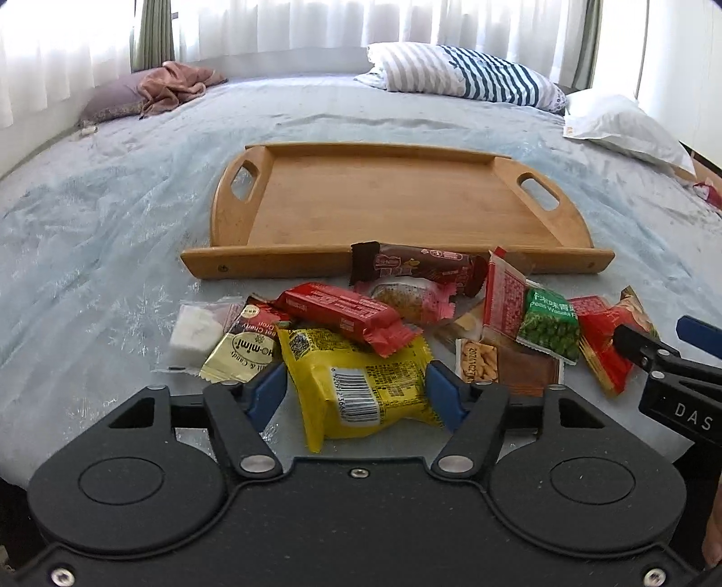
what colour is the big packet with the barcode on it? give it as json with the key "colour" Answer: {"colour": "yellow"}
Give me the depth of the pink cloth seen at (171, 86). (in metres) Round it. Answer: About 0.84 m
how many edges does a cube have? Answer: a cube has 12 edges.
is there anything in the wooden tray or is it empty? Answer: it's empty
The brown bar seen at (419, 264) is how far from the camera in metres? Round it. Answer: About 0.22 m
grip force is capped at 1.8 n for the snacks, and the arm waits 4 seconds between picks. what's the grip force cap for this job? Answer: the grip force is capped at 1.8 n.
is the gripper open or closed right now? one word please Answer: open
